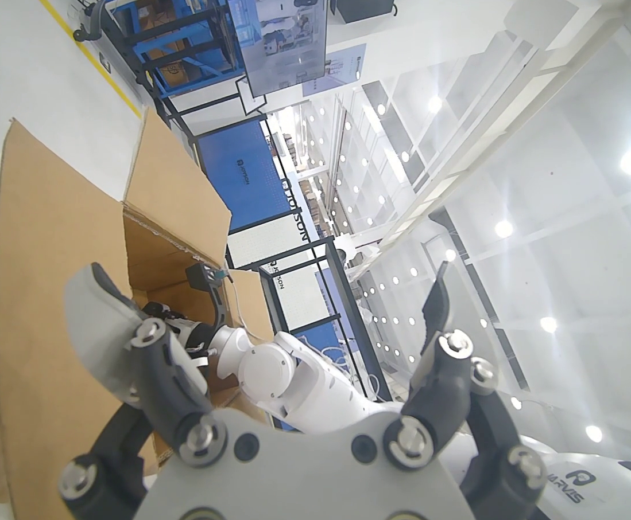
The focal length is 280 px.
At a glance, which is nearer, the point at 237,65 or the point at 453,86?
the point at 237,65

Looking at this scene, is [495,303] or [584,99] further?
[495,303]

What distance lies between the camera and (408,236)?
6884mm

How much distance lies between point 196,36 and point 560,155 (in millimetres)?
4850

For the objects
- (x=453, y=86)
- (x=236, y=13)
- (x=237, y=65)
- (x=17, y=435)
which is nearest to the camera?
(x=17, y=435)

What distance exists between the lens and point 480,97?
13.280 feet

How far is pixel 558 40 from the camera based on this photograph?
2.995m

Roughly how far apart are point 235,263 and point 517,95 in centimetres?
452.1

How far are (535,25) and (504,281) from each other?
150.34 inches

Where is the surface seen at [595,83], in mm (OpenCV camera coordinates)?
(3628, -2281, 3254)

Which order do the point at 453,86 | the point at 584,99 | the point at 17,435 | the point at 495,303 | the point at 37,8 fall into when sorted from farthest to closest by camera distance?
the point at 495,303 > the point at 453,86 > the point at 584,99 > the point at 37,8 > the point at 17,435

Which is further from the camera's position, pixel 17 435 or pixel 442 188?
pixel 442 188

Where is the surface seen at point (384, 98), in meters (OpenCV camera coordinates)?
(1.271, -2.967, 4.957)

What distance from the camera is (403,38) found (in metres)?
3.126

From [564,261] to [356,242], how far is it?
3914 mm

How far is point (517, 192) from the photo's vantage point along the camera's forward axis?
4422mm

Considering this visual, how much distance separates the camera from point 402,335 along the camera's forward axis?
6.911 m

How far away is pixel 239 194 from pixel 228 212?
305.6cm

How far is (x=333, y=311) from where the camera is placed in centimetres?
327.8

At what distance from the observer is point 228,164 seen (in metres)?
3.524

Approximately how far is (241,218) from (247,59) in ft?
5.482

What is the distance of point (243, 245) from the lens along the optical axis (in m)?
3.302

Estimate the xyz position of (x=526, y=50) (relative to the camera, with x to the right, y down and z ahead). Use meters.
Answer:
(3.026, -3.003, 3.679)
